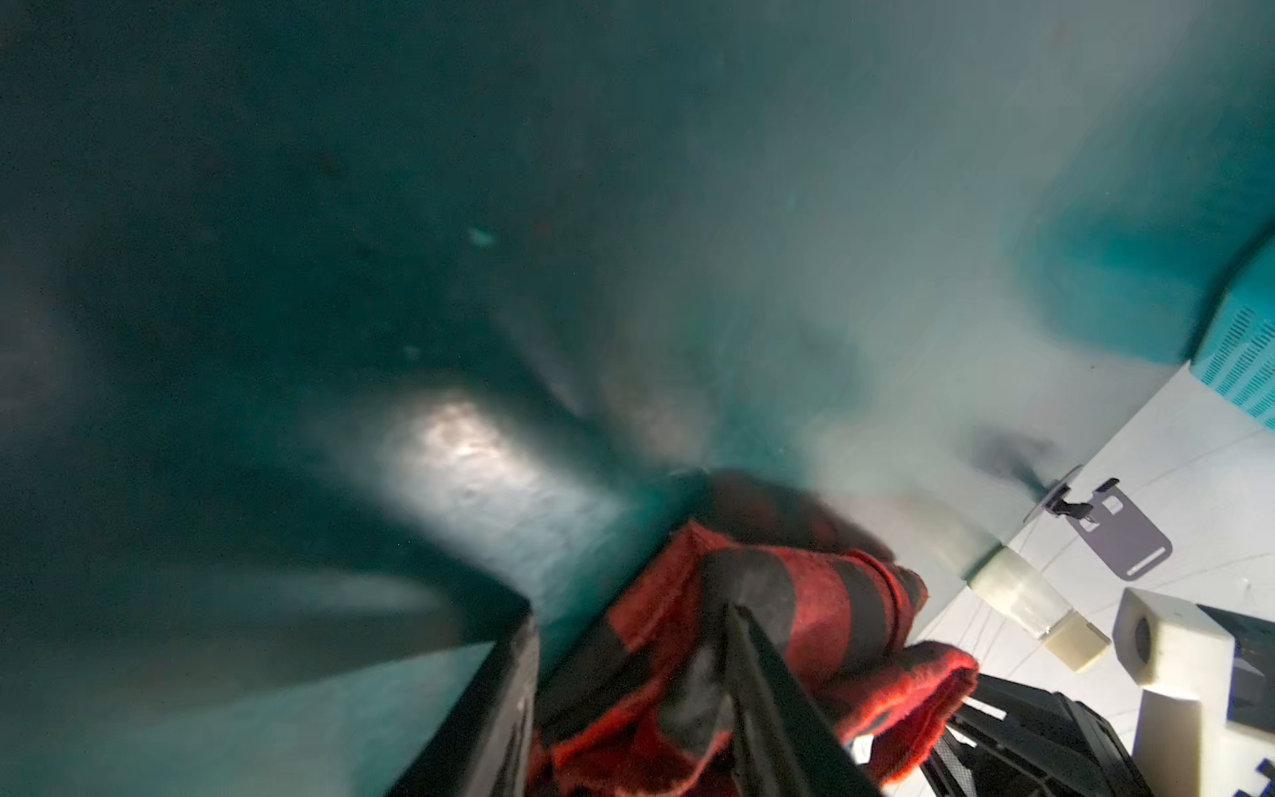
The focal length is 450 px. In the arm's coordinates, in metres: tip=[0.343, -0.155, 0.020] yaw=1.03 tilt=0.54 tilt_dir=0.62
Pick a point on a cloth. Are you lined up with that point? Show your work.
Cloth: at (635, 718)
Spot straight below the gripper: (603, 595)
Gap right in the picture: about -0.003 m
Gap up in the picture: about -0.017 m
Picture right, in the arm's axes = (cos(yaw), sin(yaw)) = (cos(1.03), sin(1.03)) = (0.515, 0.857)
Picture up, in the arm's axes = (-sin(yaw), cos(yaw)) = (-0.857, 0.515)
Move = gap right * picture right + gap up * picture up = -0.003 * (0.515, 0.857) + (-0.017) * (-0.857, 0.515) = (0.013, -0.011) m
Goal = tip + move = (0.343, -0.155) + (0.013, -0.011) = (0.356, -0.166) m
Length of the move = sqrt(0.013^2 + (-0.011)^2) = 0.017 m
Lined up (within 0.02 m)? 0.017 < 0.02, so yes
